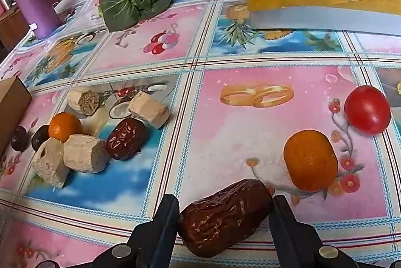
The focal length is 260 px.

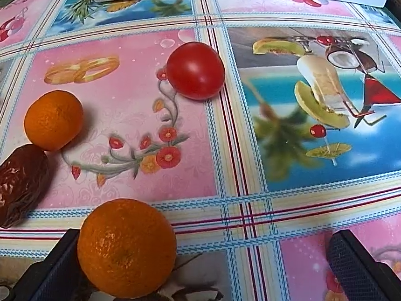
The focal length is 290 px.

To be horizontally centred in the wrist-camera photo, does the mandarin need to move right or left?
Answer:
right
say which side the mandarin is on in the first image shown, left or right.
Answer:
right
